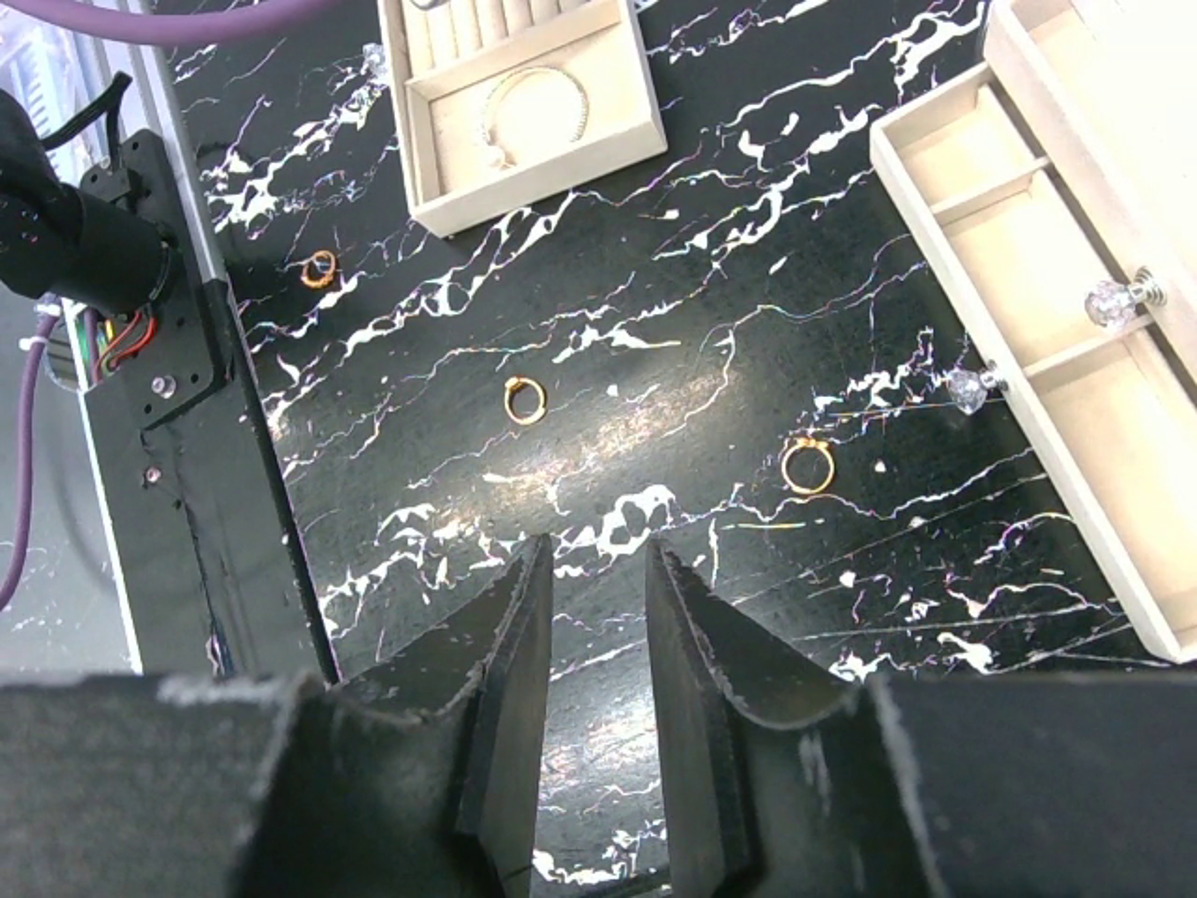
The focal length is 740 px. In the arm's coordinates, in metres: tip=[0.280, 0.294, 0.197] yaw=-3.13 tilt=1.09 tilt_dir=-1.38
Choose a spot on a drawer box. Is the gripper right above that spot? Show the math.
Drawer box: at (446, 66)
Where the gripper would land: (738, 576)
Offset right in the image ≈ -0.139 m
Offset up in the image ≈ 0.270 m
Image right, in the arm's axes = (cos(yaw), sin(yaw)) = (cos(-3.13), sin(-3.13)) = (-1.000, -0.012)
Image up, in the arm's axes = (-sin(yaw), cos(yaw)) = (0.012, -1.000)
Move = offset right * image right + offset up * image up = -0.139 * (-1.000, -0.012) + 0.270 * (0.012, -1.000) = (0.142, -0.268) m
Target = tip + move = (0.280, 0.294) + (0.142, -0.268) = (0.422, 0.026) m
Length of the move = sqrt(0.142^2 + (-0.268)^2) = 0.303 m
Lined up (within 0.02 m)? 0.303 >= 0.02, so no
